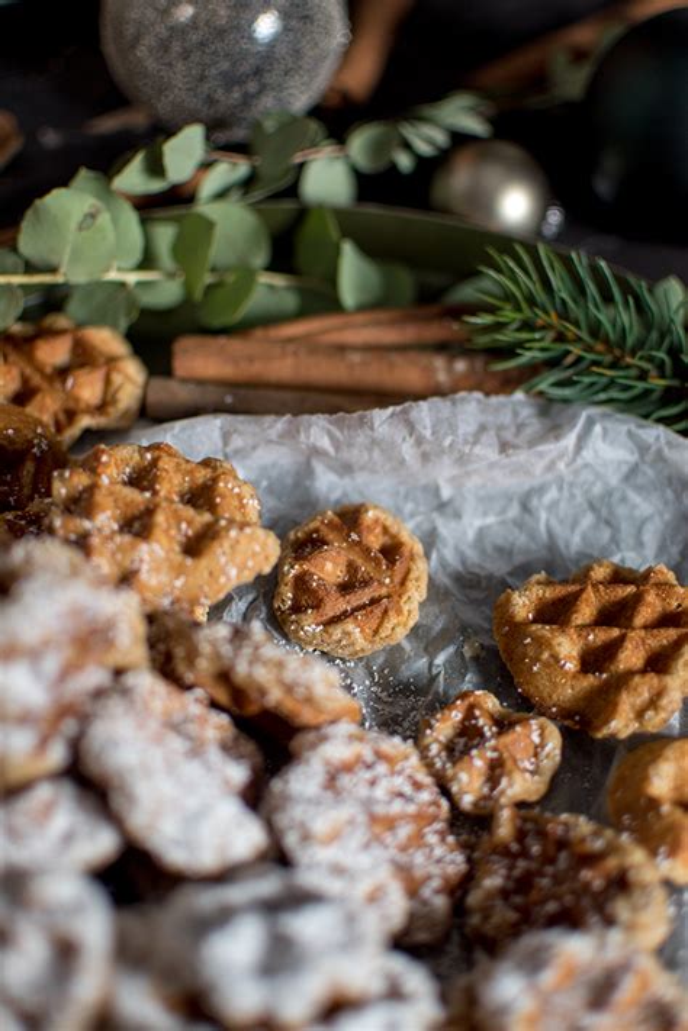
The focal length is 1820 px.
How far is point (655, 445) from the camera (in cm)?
39.1
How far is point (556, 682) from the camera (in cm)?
35.7
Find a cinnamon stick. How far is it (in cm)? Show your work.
Location: (336, 367)
Edges: (173, 358), (521, 379)
Span in pixels = sqrt((521 - 173)**2 + (379 - 358)**2) = 349 px
True span ~ 8.1 cm
Distance = focal length * true span / span in pixels = 1820 * 8.1 / 349 = 42.2 cm
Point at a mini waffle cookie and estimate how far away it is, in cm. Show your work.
Location: (367, 822)
Edges: (292, 744), (452, 907)
Span in pixels = sqrt((452 - 292)**2 + (907 - 744)**2) = 228 px
True span ~ 4.1 cm
Distance = focal length * true span / span in pixels = 1820 * 4.1 / 228 = 32.7 cm
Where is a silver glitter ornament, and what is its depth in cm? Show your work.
Location: (492, 187)
Edges: (437, 171), (547, 202)
Span in pixels = sqrt((547 - 437)**2 + (202 - 171)**2) = 114 px
True span ~ 3.0 cm
Distance = focal length * true span / span in pixels = 1820 * 3.0 / 114 = 47.9 cm
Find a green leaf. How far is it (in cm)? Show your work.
Location: (116, 215)
Edges: (86, 168), (140, 260)
Span in pixels = sqrt((140 - 86)**2 + (260 - 168)**2) = 107 px
True span ~ 2.5 cm
Distance = focal length * true span / span in pixels = 1820 * 2.5 / 107 = 42.5 cm
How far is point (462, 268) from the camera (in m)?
0.45
